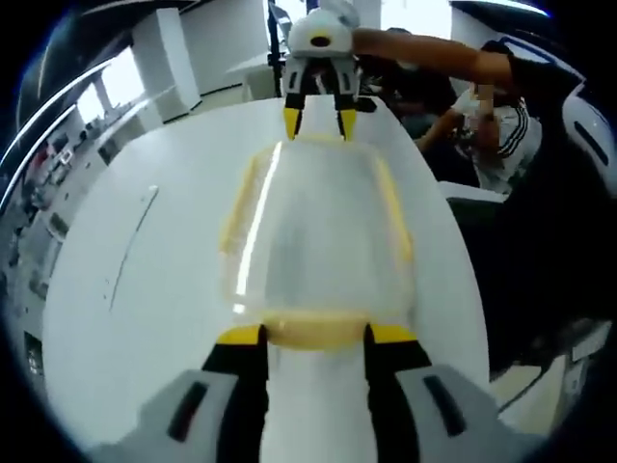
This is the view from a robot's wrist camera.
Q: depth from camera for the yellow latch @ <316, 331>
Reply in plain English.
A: The range from the camera to the yellow latch @ <316, 331> is 11.1 centimeters.
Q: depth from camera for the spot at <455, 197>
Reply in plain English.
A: The range from the camera to the spot at <455, 197> is 39.1 centimeters.
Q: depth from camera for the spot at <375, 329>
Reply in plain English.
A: The range from the camera to the spot at <375, 329> is 9.4 centimeters.
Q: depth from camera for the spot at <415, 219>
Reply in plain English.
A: The range from the camera to the spot at <415, 219> is 26.3 centimeters.
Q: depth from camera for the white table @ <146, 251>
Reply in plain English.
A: The range from the camera to the white table @ <146, 251> is 25.9 centimeters.
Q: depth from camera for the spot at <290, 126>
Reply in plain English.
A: The range from the camera to the spot at <290, 126> is 22.6 centimeters.
